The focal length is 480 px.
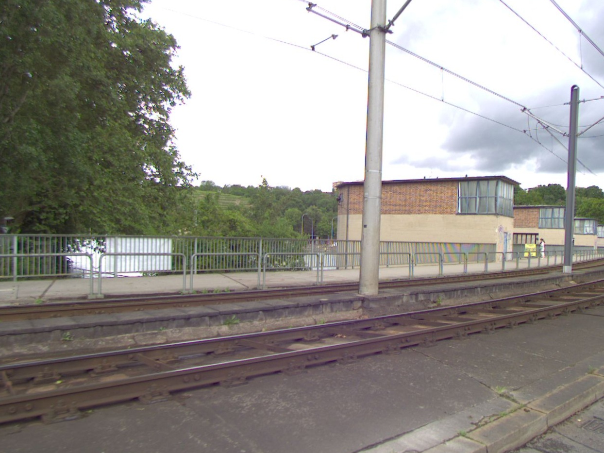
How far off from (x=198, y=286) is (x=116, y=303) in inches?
129

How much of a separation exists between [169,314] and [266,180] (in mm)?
13371

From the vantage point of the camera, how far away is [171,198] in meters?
33.2

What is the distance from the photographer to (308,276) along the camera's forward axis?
15904mm

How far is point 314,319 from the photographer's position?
8383 mm

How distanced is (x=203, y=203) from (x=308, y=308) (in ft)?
33.4

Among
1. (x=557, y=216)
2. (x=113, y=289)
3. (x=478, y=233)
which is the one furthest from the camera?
(x=557, y=216)

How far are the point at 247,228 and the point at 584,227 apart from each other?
7468cm

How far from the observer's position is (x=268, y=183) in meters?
20.1

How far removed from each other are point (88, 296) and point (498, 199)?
91.3 ft

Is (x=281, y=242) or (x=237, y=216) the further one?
(x=281, y=242)

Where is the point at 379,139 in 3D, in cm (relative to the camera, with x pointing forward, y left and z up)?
(980, -157, 170)

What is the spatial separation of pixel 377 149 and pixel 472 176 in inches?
989

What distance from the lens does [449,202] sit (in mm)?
33655

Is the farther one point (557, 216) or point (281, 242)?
point (557, 216)

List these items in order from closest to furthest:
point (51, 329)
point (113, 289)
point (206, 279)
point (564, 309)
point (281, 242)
point (51, 329)
point (564, 309)
point (113, 289)
point (206, 279)
point (281, 242)

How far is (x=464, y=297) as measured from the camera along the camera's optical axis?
11.5m

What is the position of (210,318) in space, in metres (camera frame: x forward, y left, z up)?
(7.33, 1.40, -1.35)

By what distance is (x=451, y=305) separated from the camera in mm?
9179

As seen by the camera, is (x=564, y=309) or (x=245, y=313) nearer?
(x=245, y=313)

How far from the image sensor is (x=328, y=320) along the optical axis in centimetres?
845

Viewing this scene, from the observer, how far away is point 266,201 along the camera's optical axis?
19.3 metres

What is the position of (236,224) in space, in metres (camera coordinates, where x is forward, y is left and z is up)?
(17.55, 2.38, 0.08)
